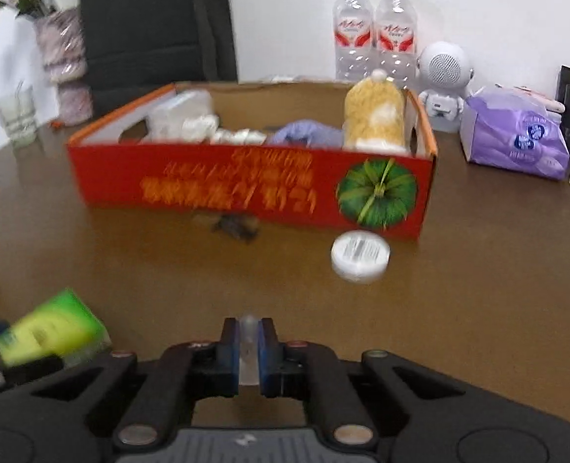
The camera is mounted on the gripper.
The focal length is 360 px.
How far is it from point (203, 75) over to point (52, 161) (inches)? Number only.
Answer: 11
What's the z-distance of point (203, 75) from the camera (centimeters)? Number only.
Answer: 51
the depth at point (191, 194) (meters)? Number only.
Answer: 0.30
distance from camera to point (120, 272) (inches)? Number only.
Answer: 10
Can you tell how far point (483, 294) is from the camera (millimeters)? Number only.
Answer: 226
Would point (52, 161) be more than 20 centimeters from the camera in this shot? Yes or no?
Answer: Yes.
